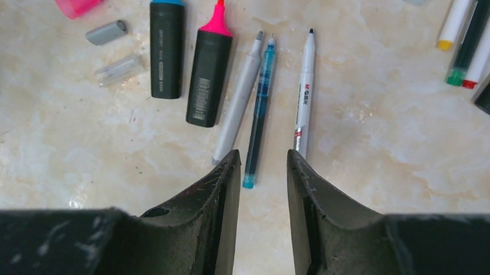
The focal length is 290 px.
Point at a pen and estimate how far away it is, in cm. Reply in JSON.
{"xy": [266, 68], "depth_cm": 22.1}
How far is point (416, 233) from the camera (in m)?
0.034
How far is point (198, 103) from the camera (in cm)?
22.6
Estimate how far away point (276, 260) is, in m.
0.247
